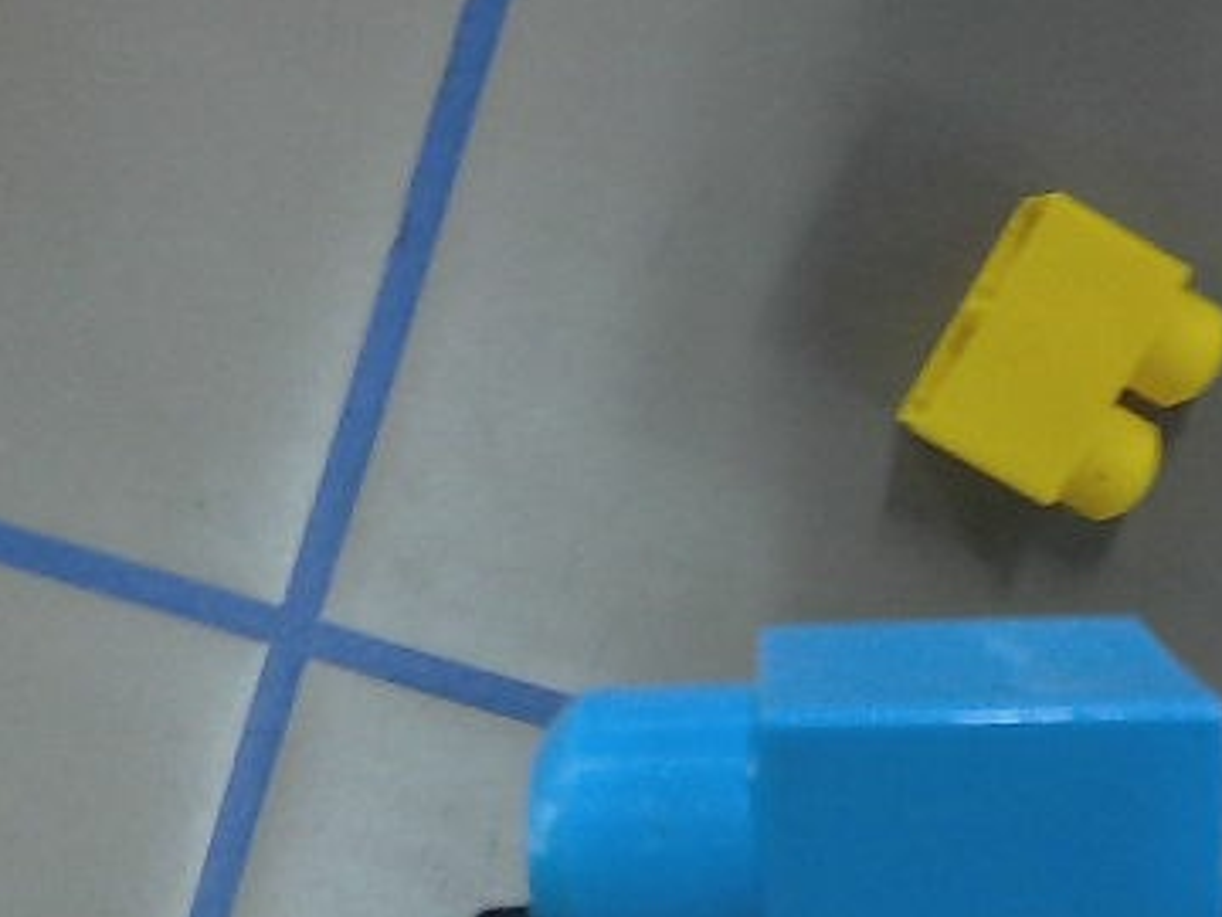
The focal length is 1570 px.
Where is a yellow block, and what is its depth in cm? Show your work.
Pixel: (1081, 317)
Endpoints: (1005, 482), (1146, 242)
Span in the image = √((1146 - 1005)² + (482 - 242)²) = 278 px
Real span ≈ 6.3 cm
Distance from the camera = focal length · real span / span in the image = 1570 · 6.3 / 278 = 35.6 cm
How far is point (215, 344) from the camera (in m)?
0.38
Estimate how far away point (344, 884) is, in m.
0.40
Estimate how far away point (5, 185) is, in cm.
37.8
